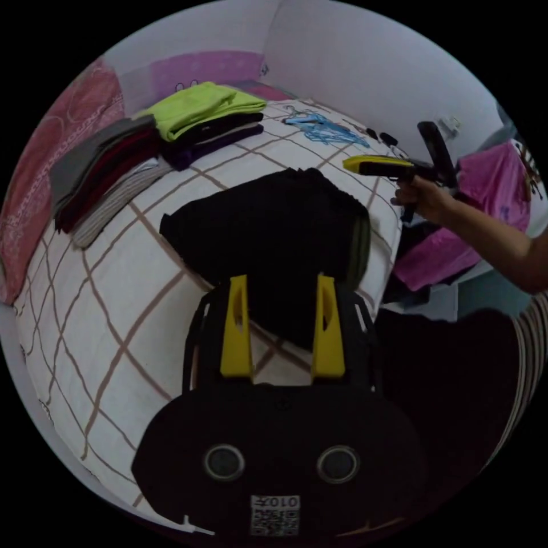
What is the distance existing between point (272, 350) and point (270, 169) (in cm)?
45.5

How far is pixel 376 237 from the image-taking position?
38.9cm

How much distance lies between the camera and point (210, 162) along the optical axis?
36.7 centimetres

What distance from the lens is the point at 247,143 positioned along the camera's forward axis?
1.423 ft

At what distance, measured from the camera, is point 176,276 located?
25.3 centimetres

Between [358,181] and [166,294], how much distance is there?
64.7 cm

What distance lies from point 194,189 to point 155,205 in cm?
10.4

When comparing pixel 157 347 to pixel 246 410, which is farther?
pixel 157 347

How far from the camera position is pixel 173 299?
0.240 meters

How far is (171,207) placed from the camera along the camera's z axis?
0.976 feet

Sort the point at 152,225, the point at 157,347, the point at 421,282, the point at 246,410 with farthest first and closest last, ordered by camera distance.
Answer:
the point at 421,282 > the point at 152,225 > the point at 157,347 > the point at 246,410

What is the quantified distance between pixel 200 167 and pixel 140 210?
0.201 metres

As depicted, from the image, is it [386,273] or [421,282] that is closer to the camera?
[386,273]

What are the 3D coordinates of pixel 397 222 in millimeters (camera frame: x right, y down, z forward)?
(436, -210, 467)

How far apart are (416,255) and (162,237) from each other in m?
0.846

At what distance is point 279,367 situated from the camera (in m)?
0.239

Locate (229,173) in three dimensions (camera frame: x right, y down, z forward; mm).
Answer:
(-130, -285, 362)

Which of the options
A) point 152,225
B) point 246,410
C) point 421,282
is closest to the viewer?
point 246,410

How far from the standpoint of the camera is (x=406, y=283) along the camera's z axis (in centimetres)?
62.6

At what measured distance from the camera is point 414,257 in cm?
52.4

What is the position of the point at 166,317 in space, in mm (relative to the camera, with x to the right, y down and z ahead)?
(-186, 62, 228)

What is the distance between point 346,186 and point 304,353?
0.486m
